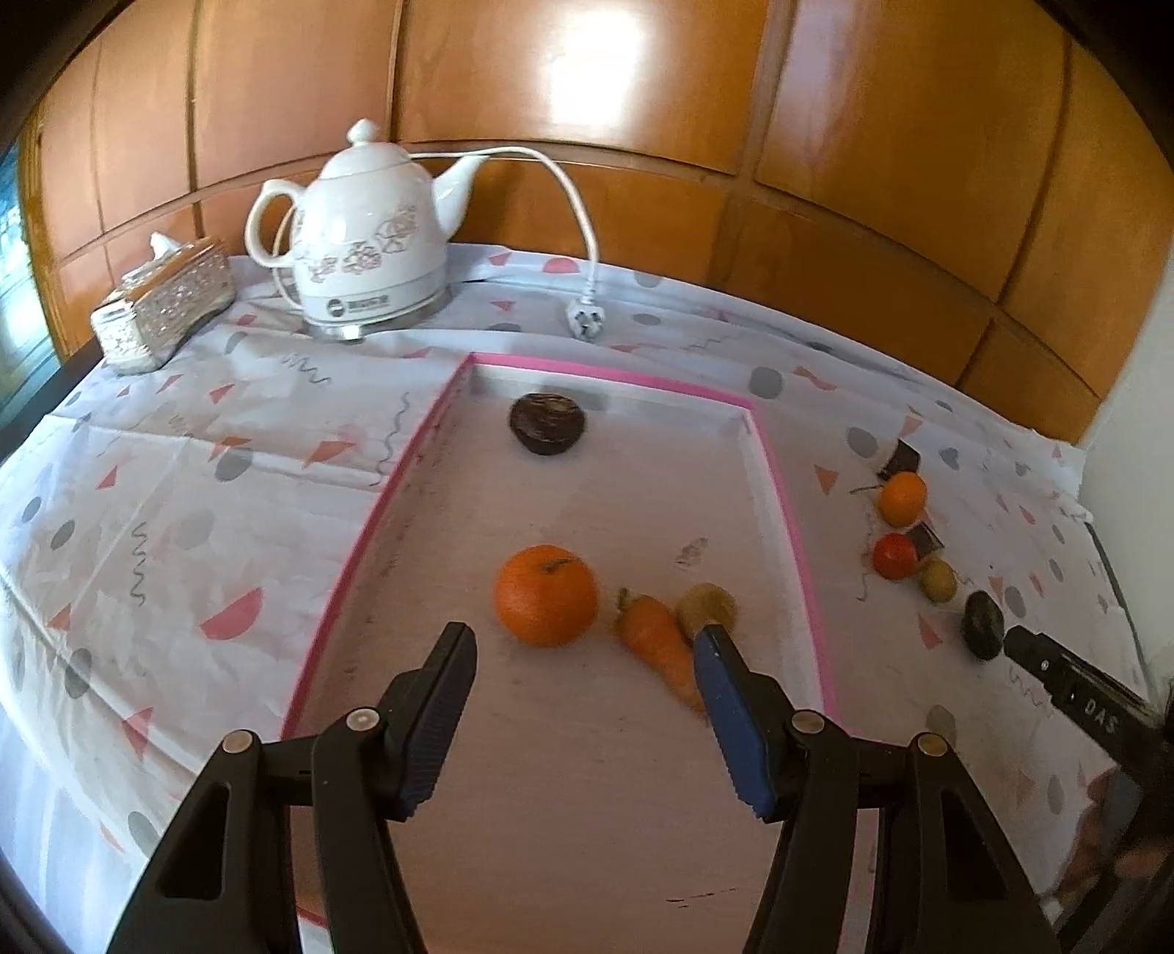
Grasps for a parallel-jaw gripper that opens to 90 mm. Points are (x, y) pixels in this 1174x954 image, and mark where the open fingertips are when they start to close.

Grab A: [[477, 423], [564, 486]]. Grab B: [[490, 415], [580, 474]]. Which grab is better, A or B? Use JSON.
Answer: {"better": "B", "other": "slips"}

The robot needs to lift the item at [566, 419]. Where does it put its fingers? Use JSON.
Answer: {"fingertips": [[490, 431], [601, 438]]}

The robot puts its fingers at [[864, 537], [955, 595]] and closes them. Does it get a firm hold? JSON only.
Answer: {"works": true}

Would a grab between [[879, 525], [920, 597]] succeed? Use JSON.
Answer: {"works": true}

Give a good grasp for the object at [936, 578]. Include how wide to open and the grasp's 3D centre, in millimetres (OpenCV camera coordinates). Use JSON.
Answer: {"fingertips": [[868, 534], [955, 604]], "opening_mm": 84, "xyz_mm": [215, 38, 233]}

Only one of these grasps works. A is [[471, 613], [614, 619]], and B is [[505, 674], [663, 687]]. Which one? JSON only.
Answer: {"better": "A", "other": "slips"}

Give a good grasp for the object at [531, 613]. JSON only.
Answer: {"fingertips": [[469, 608], [618, 621]]}

